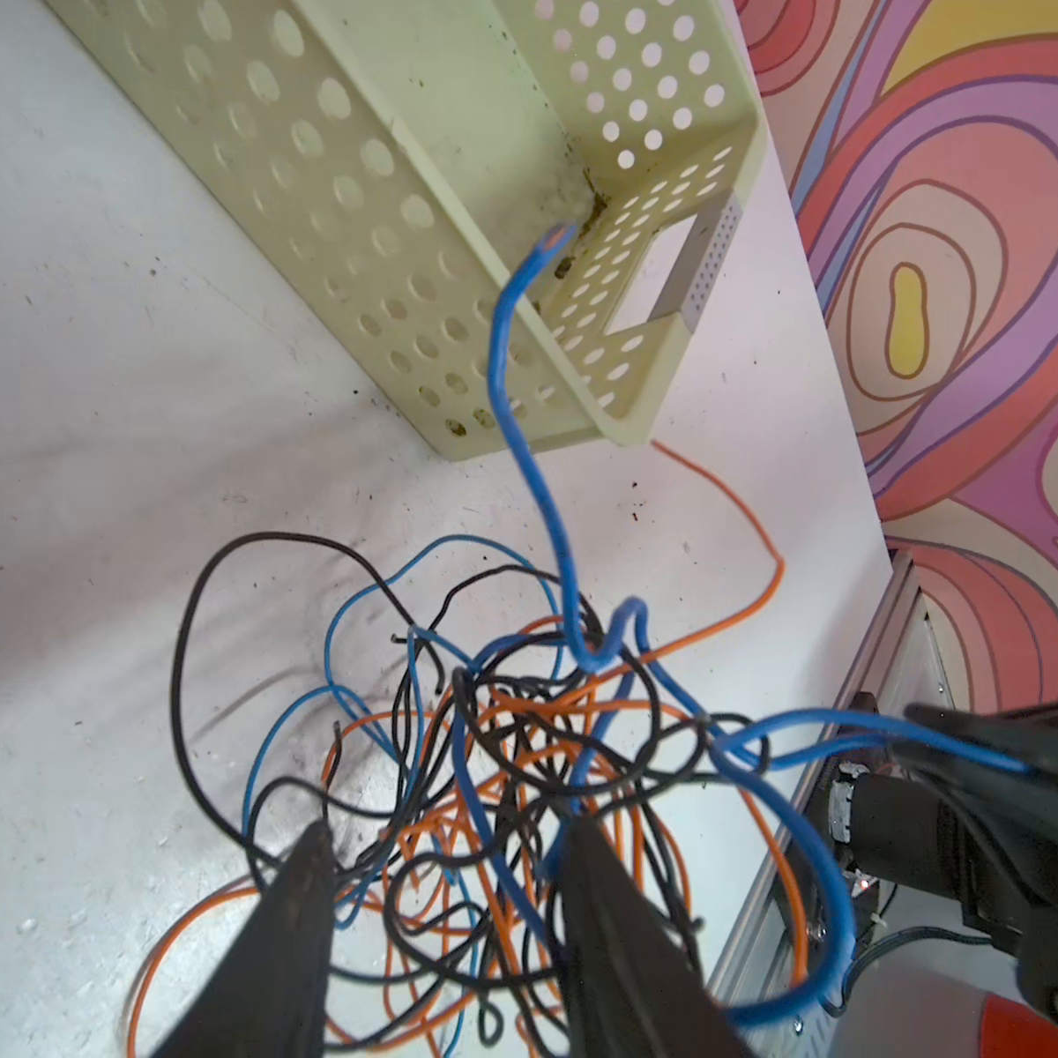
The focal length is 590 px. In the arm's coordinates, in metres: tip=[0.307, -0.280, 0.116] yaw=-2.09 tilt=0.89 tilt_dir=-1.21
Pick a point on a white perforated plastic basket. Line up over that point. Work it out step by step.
White perforated plastic basket: pixel (393, 134)
Going straight down, the gripper lands at: (224, 758)
Offset right in the picture ≈ 0.001 m
Offset up in the picture ≈ 0.139 m
Picture right, in the arm's axes = (cos(yaw), sin(yaw)) = (cos(-2.09), sin(-2.09)) = (-0.496, -0.868)
Picture up, in the arm's axes = (-sin(yaw), cos(yaw)) = (0.868, -0.496)
Move = offset right * picture right + offset up * picture up = 0.001 * (-0.496, -0.868) + 0.139 * (0.868, -0.496) = (0.120, -0.070) m
Target = tip + move = (0.307, -0.280) + (0.120, -0.070) = (0.427, -0.350) m
Distance to move = sqrt(0.120^2 + (-0.070)^2) = 0.139 m
Lined up before the move (within 0.02 m)? 0.139 >= 0.02, so no
